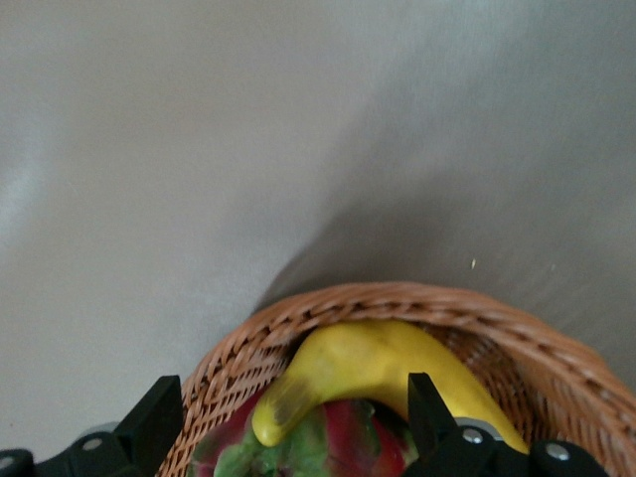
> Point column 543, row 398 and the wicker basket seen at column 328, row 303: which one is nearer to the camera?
wicker basket seen at column 328, row 303
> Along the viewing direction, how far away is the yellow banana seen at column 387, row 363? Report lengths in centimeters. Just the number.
17.7
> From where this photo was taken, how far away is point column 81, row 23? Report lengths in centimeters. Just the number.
22.7
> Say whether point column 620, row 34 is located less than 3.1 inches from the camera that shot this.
Nope.
